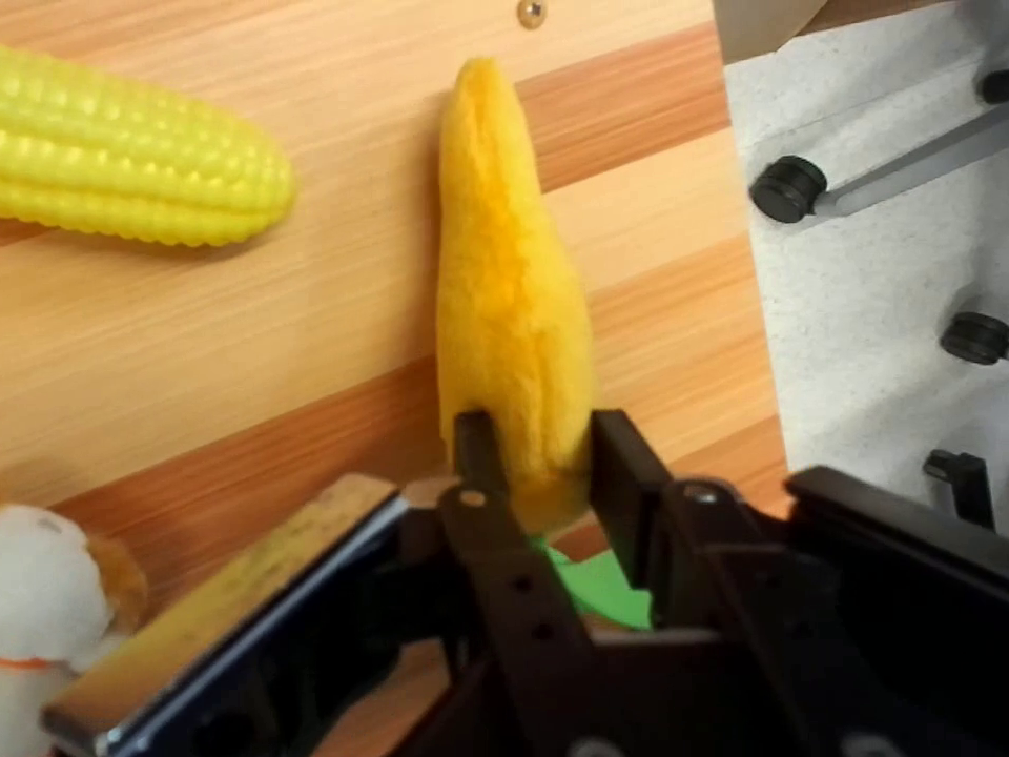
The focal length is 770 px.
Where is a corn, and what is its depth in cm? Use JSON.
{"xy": [34, 137], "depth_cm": 14.1}
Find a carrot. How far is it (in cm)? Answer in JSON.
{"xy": [512, 284], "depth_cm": 16.2}
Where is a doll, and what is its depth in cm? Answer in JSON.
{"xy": [14, 577], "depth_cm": 15.3}
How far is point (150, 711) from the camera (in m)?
0.084
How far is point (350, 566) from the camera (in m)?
0.113
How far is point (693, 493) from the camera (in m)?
0.129
